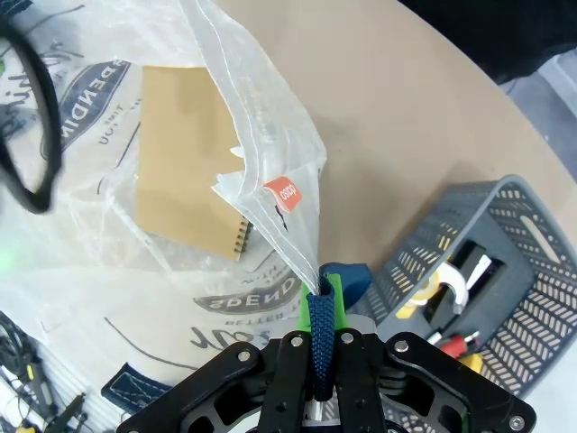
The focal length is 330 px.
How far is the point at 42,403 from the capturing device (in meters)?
0.386

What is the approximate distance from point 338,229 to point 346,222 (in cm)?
1.3

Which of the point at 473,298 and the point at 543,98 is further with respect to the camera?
the point at 543,98

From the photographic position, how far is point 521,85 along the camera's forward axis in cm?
121.2

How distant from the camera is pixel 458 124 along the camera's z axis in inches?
14.49

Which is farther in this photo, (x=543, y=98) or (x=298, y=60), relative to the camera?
(x=543, y=98)

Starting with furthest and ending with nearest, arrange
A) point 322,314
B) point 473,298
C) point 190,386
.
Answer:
1. point 473,298
2. point 322,314
3. point 190,386

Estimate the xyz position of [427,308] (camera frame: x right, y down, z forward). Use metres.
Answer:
(0.163, 0.103, 0.364)

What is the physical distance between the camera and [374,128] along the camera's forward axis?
0.369 meters

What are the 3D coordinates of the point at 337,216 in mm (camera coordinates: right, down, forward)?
(52, -8, 377)

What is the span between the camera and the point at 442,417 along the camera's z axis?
0.080 meters

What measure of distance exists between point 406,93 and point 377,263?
0.212 metres

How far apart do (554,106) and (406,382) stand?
72.03 inches

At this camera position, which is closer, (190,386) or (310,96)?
(190,386)

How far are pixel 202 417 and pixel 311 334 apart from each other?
4.8 centimetres

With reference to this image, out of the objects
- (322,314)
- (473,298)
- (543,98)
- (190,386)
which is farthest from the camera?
(543,98)

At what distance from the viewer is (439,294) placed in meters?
0.351

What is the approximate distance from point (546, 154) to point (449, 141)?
0.173 meters

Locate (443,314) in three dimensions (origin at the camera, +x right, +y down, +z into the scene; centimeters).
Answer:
(17.7, 10.7, 34.9)

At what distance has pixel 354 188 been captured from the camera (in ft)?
1.230

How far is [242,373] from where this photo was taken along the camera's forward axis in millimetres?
91

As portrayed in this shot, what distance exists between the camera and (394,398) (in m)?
0.098

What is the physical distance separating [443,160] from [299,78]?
20.2 centimetres
